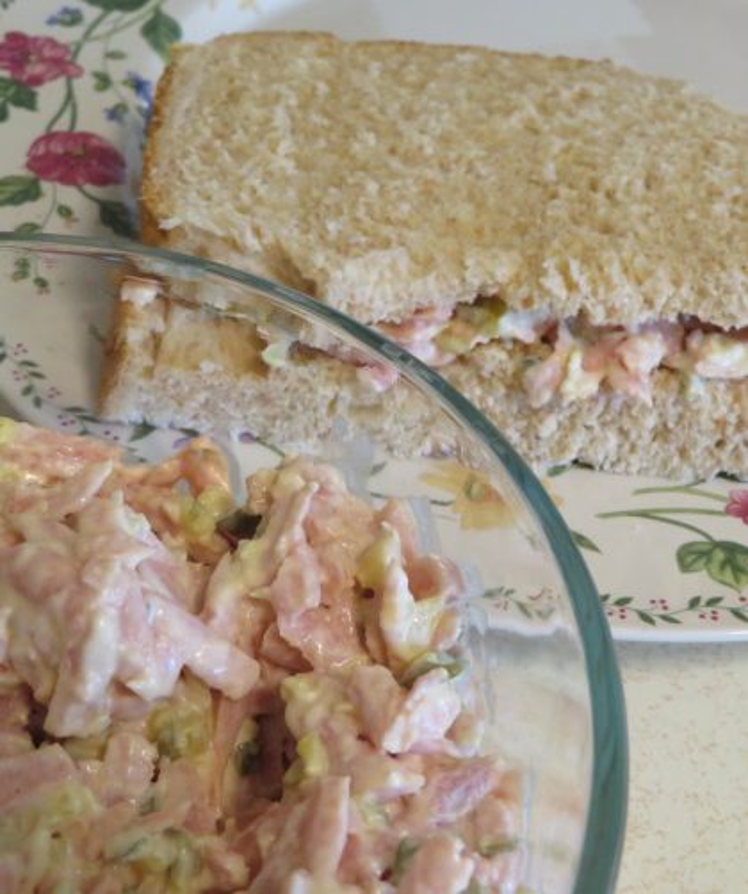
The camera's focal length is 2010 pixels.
(1) Which is at less depth: the bread bottom slice @ (250,390) or the surface at (374,478)? Reply in plain English.
Solution: Between the bread bottom slice @ (250,390) and the surface at (374,478), the one that comes first in depth is the surface at (374,478).
(2) Which of the surface at (458,31) and the surface at (218,357) is the camera farther from? Reply in plain English.
Solution: Of the two, the surface at (458,31) and the surface at (218,357), the farther is the surface at (458,31).
(3) Given 20 cm, is the surface at (649,130) nearer the camera than that? Reply YES or NO.
Solution: NO.
(4) How far from the surface at (374,478) is the bread bottom slice @ (250,390)? Reply in plain English.
Solution: The bread bottom slice @ (250,390) and the surface at (374,478) sit about 6.3 cm from each other.
